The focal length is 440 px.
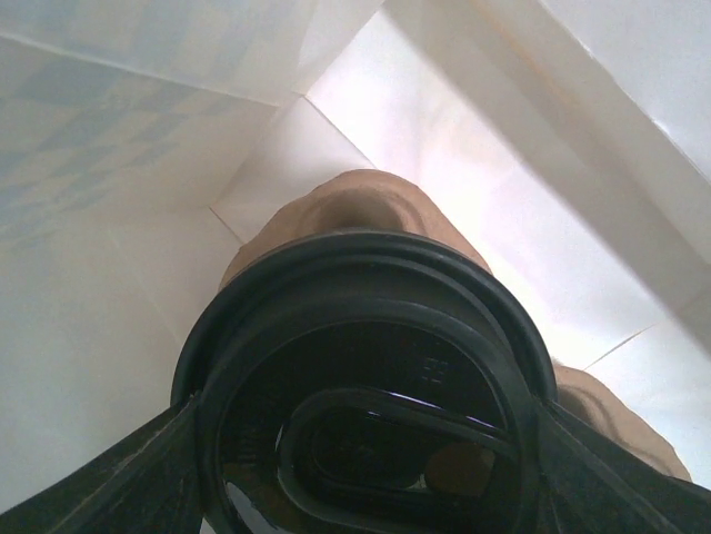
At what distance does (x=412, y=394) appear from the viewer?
89 mm

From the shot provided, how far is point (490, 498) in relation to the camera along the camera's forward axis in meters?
0.088

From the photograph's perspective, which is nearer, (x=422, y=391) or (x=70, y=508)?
(x=70, y=508)

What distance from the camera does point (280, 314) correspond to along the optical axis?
0.276ft

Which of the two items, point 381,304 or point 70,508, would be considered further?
point 381,304

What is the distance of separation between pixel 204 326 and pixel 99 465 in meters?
0.037

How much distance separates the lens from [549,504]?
0.258 feet

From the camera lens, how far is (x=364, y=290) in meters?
0.085

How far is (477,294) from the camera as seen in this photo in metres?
0.099

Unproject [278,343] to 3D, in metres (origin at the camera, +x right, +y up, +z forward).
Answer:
(-0.014, -0.014, 0.084)

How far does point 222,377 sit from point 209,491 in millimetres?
25

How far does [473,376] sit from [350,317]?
0.093 feet

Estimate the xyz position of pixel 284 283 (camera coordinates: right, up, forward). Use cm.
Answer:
(-1.4, -0.3, 9.5)

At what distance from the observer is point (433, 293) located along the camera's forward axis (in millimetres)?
91

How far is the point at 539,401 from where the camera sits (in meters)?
0.086

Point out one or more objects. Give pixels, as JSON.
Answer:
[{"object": "brown cup carrier", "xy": [356, 205]}]
